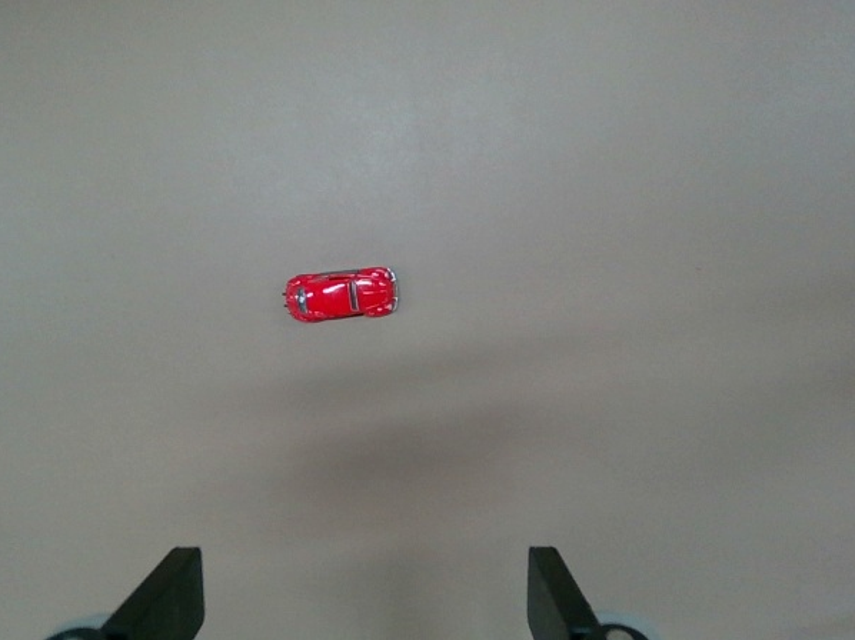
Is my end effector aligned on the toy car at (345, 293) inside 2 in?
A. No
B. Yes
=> A.
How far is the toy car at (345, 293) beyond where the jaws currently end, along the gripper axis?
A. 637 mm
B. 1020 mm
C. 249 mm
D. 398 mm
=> D.
